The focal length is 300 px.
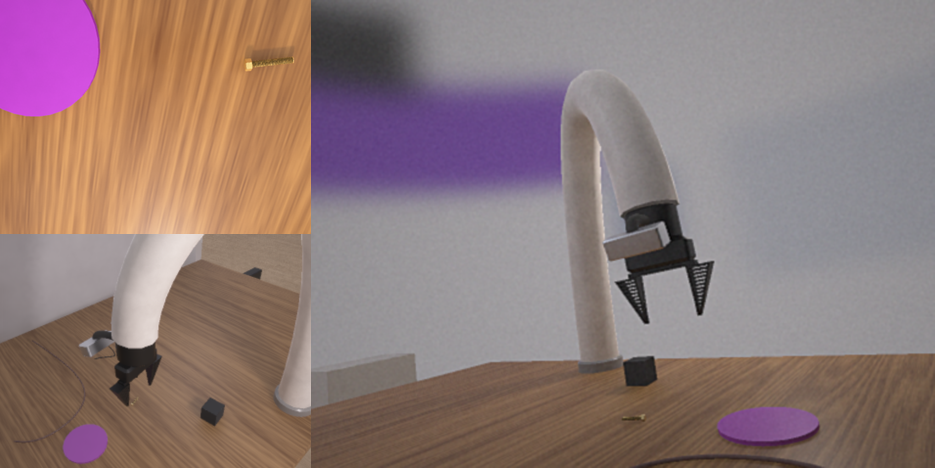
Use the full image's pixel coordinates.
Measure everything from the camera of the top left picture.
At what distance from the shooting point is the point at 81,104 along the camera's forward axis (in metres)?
0.190

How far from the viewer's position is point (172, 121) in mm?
188

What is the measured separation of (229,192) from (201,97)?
0.229 ft

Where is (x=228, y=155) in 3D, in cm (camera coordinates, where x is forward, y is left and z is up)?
(19.3, -4.8, -2.5)

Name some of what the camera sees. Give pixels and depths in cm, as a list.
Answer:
- coaster (27, 38): 17.5 cm
- bolt (266, 62): 16.7 cm

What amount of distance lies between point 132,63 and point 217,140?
0.237 ft

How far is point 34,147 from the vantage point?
0.203 meters

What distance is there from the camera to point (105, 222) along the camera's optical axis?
0.219 metres

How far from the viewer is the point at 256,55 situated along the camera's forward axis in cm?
17.1

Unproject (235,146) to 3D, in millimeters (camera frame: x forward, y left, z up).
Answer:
(190, -52, -19)

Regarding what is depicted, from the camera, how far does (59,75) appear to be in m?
0.181

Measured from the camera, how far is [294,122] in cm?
18.2

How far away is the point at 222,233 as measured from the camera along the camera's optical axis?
0.213 meters
